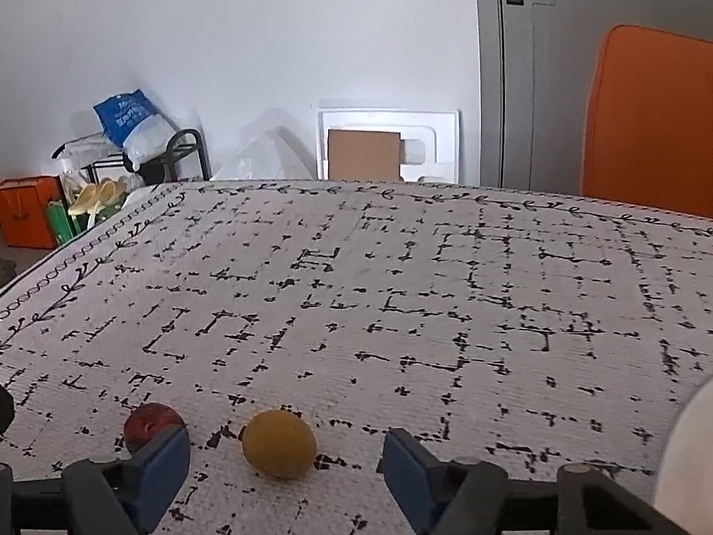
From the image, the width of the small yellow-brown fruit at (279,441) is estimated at 3 cm.
